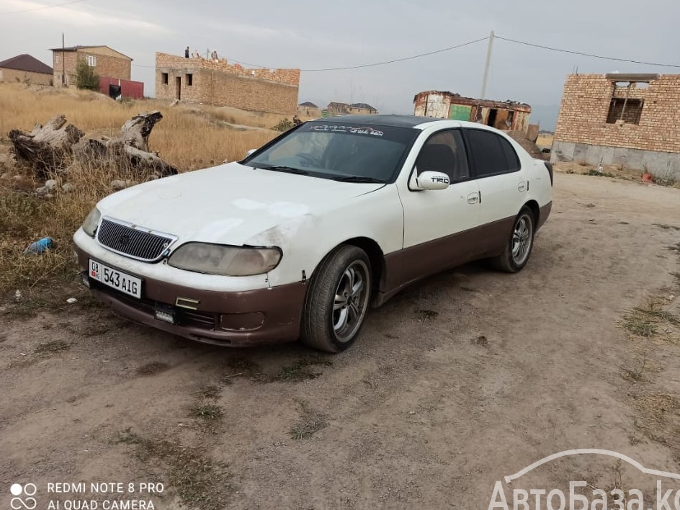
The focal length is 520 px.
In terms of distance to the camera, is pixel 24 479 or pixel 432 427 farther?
pixel 432 427

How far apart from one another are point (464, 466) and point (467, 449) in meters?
0.14

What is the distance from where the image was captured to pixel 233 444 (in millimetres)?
2552

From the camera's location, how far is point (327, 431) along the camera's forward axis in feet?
8.90

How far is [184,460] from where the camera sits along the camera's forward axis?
2.42 metres

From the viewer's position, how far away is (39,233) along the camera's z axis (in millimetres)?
5407

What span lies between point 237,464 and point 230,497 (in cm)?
21

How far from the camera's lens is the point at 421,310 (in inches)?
177

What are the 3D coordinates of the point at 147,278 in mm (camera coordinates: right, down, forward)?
(-1110, 136, 3024)

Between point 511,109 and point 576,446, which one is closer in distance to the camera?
point 576,446

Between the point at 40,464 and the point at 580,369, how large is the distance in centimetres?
326

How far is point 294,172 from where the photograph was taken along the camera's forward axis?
4.13 m

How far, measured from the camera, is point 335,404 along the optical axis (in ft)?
9.76

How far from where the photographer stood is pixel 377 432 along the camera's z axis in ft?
8.96

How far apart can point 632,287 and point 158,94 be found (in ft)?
137

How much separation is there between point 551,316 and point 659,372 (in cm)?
107

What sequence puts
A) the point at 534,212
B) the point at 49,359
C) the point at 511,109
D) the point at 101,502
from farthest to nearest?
1. the point at 511,109
2. the point at 534,212
3. the point at 49,359
4. the point at 101,502

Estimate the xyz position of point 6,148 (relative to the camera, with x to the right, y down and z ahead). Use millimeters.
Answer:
(-6707, -2147, 10621)

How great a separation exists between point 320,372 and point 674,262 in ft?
17.3

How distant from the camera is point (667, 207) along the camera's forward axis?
430 inches

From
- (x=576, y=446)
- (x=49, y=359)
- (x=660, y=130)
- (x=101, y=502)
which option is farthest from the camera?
(x=660, y=130)

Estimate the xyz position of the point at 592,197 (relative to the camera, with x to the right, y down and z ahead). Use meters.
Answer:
(5.67, -1.30, 11.66)

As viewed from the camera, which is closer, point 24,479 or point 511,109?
point 24,479
